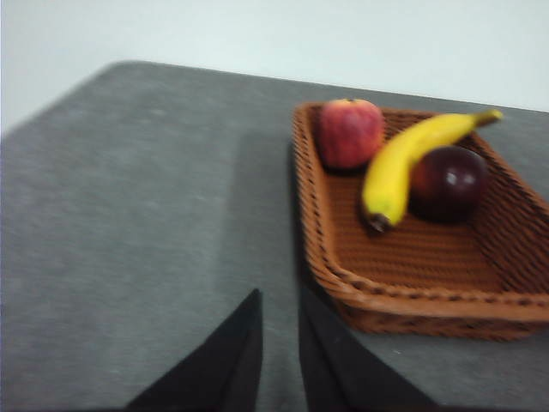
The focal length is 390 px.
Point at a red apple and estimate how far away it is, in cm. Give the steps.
Position in the image: (350, 130)
Opposite edges: (349, 100), (349, 168)
Apparent size = 168 - 100 = 68 px
Actual size ~ 6.8 cm
Depth = focal length * actual size / apparent size = 390 * 6.8 / 68 = 39.0 cm
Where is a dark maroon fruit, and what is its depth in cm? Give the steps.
Position in the image: (447, 182)
Opposite edges: (435, 220), (459, 147)
Apparent size = sqrt((459 - 435)**2 + (220 - 147)**2) = 77 px
Actual size ~ 6.8 cm
Depth = focal length * actual size / apparent size = 390 * 6.8 / 77 = 34.4 cm
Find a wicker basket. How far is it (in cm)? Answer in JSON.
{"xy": [413, 295], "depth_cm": 20.6}
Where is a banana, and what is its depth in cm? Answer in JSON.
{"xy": [403, 158], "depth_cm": 36.7}
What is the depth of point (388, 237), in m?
0.332
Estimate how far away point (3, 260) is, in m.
0.273
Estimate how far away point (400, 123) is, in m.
0.444
